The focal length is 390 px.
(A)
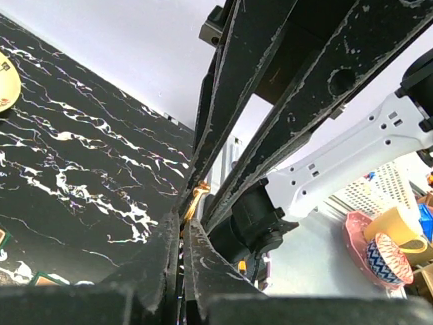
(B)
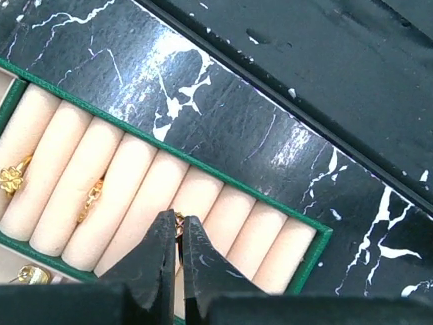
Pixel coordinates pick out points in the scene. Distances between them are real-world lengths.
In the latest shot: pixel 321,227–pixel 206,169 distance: 5.7cm
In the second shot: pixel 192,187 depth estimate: 17.2cm
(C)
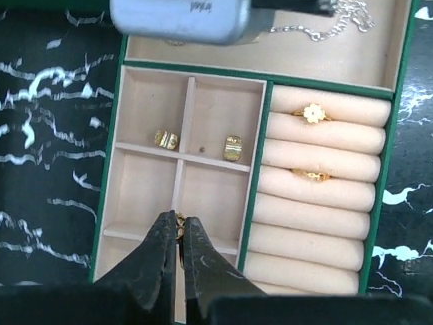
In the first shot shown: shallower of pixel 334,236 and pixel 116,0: Pixel 116,0
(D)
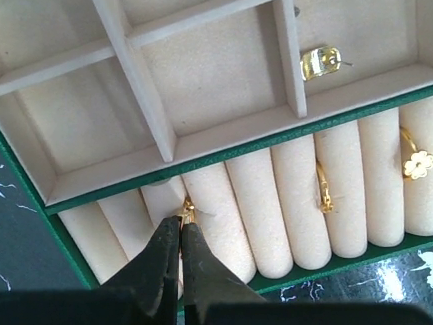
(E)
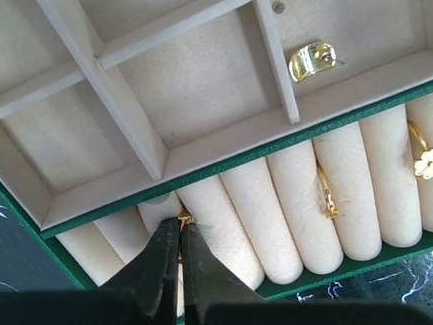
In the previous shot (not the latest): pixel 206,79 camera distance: 14.1cm
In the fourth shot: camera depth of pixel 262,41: 13.7cm
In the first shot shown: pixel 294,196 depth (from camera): 49.1cm
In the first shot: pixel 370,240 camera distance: 88.8cm
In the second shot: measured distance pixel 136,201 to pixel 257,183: 6.0cm
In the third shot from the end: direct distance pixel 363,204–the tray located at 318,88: 6.7cm
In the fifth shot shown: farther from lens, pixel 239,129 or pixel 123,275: Pixel 239,129
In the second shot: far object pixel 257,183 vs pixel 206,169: Pixel 257,183
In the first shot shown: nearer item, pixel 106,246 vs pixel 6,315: Pixel 6,315
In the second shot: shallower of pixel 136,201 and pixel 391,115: Pixel 136,201
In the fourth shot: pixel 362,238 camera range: 15.9cm
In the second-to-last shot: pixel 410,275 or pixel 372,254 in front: Pixel 372,254
